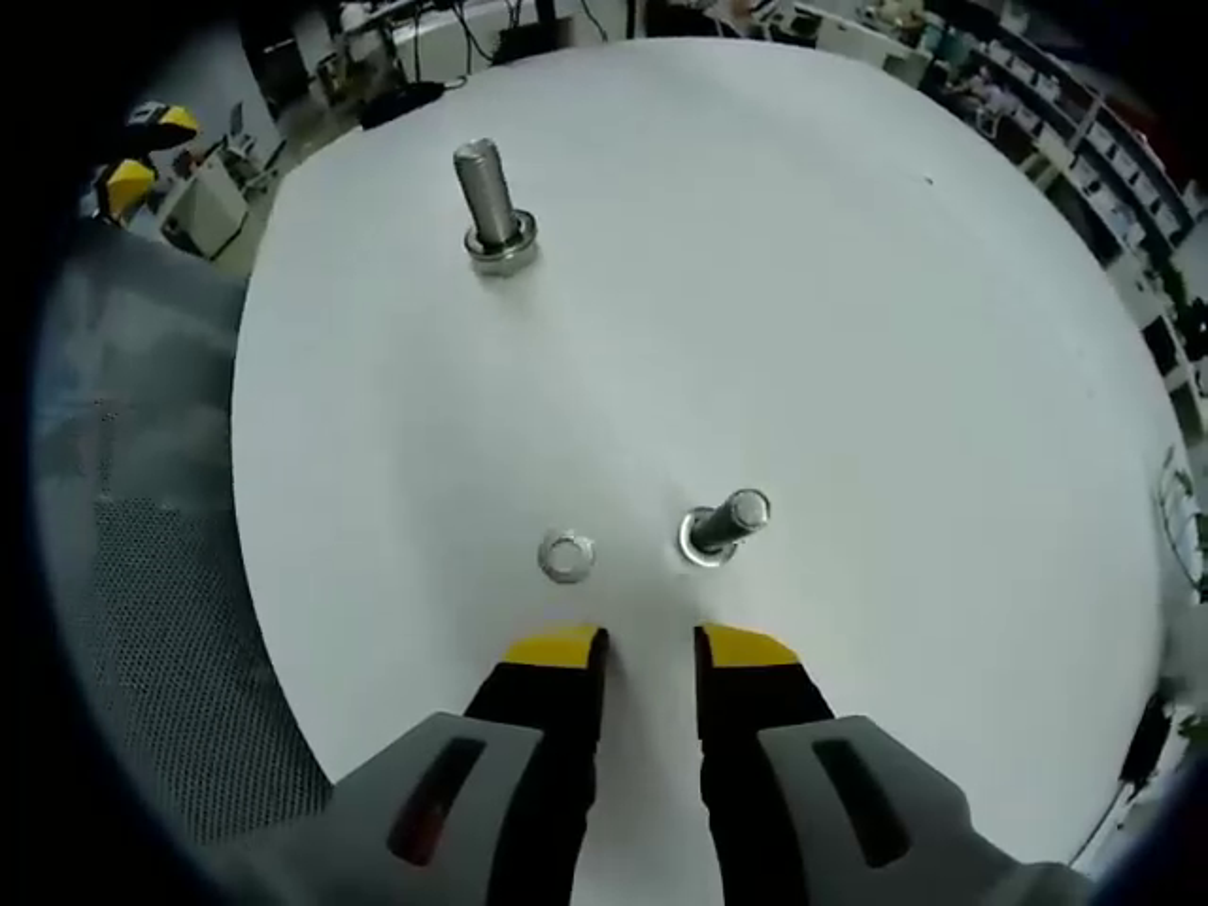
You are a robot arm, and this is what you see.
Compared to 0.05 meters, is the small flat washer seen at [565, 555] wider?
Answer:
no
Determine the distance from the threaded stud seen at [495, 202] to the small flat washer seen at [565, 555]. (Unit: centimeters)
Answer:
15.0
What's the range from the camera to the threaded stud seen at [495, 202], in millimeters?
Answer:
142
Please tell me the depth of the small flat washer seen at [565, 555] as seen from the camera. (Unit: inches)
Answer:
5.3
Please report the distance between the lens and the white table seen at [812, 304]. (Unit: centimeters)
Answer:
17.4
